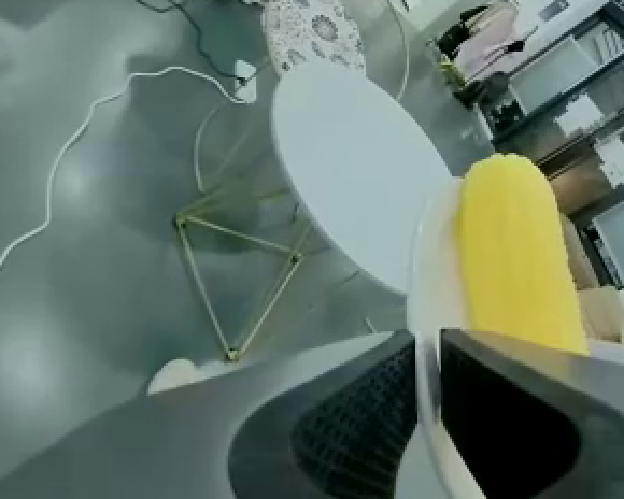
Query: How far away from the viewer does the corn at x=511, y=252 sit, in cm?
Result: Its depth is about 12.1 centimetres.
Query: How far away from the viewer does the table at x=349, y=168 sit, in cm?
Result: Its depth is about 50.2 centimetres.
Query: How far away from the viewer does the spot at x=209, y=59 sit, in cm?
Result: Its depth is about 129.9 centimetres.
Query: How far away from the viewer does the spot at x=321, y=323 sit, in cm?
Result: Its depth is about 114.3 centimetres.
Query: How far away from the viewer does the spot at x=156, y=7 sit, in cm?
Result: Its depth is about 120.6 centimetres.
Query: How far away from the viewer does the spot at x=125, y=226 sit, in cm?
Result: Its depth is about 90.2 centimetres.
